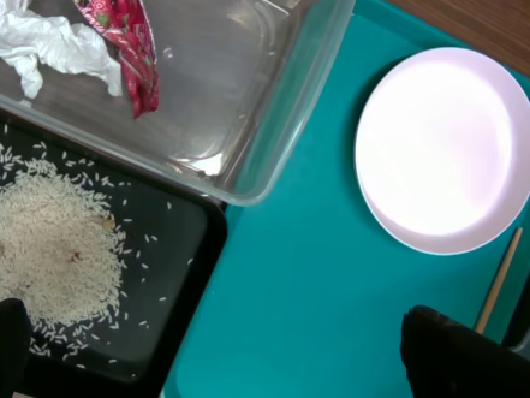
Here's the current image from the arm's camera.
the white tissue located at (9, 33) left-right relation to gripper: Left
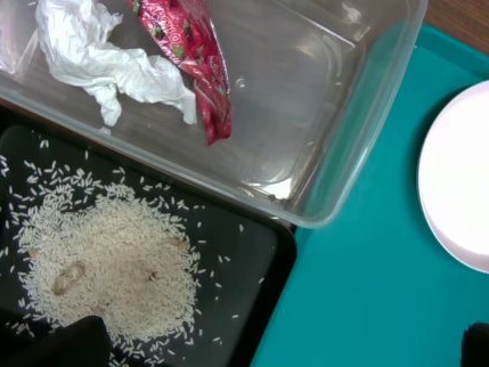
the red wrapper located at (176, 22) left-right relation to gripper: Left
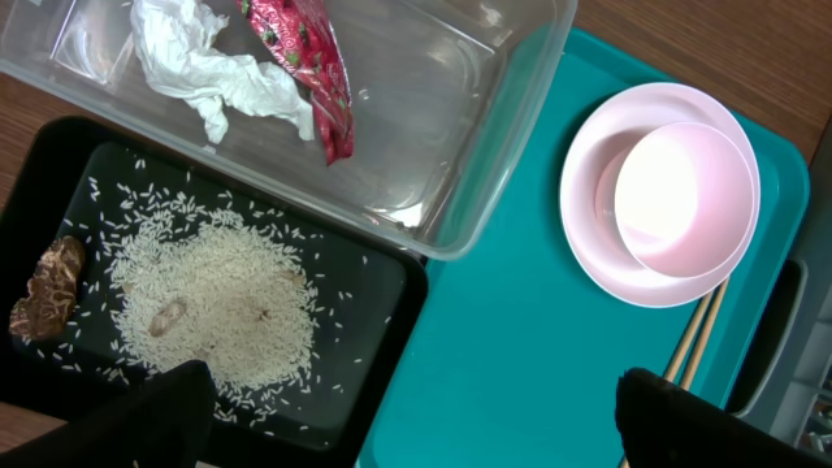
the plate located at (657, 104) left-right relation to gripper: Right
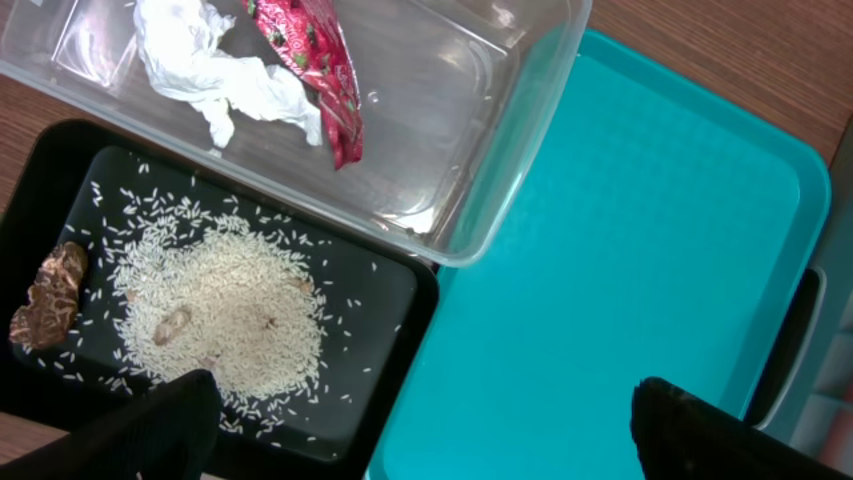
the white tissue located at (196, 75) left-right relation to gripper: Left
